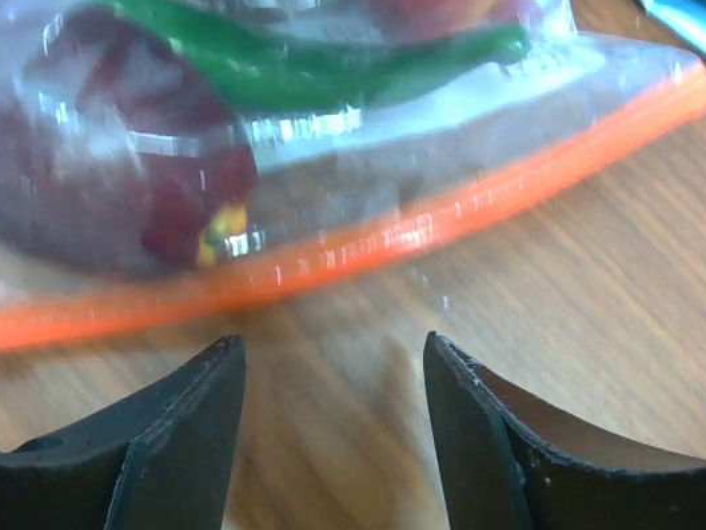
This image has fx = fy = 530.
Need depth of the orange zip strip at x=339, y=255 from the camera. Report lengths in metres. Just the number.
0.166
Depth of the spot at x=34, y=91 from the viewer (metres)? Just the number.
0.163
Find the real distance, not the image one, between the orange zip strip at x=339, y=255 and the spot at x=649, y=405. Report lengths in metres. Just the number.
0.115
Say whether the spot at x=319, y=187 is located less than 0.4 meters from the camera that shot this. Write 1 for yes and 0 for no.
1
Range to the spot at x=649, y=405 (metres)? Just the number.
0.176
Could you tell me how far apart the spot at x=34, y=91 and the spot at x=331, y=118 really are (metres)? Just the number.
0.095
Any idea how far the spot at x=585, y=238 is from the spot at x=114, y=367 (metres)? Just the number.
0.168
